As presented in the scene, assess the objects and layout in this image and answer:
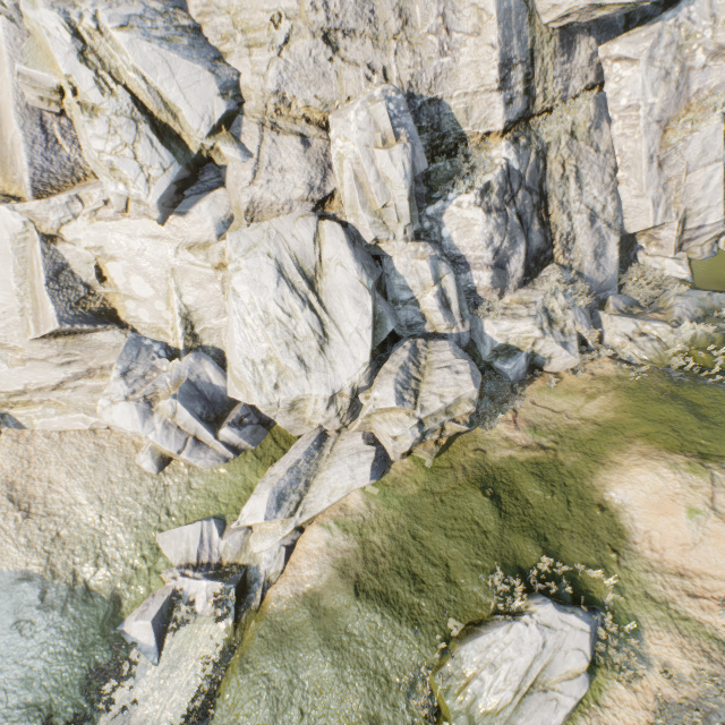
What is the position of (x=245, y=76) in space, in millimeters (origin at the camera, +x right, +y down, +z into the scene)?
(-3401, -8297, 10516)

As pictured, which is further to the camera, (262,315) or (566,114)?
(566,114)

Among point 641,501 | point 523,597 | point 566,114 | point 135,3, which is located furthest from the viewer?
point 566,114

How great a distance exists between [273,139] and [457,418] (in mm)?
9984

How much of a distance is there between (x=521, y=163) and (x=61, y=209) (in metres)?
14.5

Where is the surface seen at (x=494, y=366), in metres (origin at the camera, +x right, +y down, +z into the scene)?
(4.43, 0.13, 12.18)

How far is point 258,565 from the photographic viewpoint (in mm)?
10688

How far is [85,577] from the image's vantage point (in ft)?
35.3

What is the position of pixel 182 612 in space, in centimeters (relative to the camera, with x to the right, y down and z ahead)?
(-512, 713, 1034)

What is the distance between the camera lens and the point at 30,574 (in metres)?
10.7

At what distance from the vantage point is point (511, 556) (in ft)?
30.7

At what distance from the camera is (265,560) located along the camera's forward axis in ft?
35.0

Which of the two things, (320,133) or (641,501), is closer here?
(641,501)

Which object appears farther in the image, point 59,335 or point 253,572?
point 59,335

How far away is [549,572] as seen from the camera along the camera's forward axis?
9.04 m

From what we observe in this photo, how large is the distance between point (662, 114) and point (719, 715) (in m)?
16.1

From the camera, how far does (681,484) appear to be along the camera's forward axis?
9391 mm

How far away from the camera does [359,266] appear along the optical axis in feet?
36.0

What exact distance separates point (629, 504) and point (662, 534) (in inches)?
33.8

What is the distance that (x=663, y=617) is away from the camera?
8.20 meters

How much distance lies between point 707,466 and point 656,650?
4.68 m

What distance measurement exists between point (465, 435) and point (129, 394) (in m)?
11.0

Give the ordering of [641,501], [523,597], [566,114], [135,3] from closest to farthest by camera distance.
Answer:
[523,597], [641,501], [135,3], [566,114]
